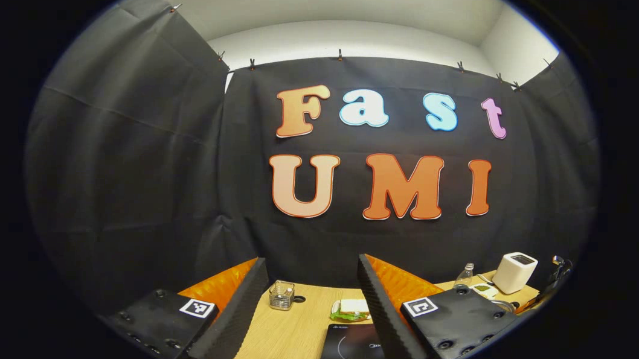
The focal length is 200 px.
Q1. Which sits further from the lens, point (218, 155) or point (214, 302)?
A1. point (218, 155)

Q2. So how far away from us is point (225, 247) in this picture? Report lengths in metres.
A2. 0.790

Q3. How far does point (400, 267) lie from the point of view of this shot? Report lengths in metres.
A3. 0.744

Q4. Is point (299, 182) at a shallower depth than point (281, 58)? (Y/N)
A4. Y

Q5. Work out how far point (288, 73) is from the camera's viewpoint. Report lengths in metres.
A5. 0.880

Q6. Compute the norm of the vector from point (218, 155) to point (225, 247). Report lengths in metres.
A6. 0.507

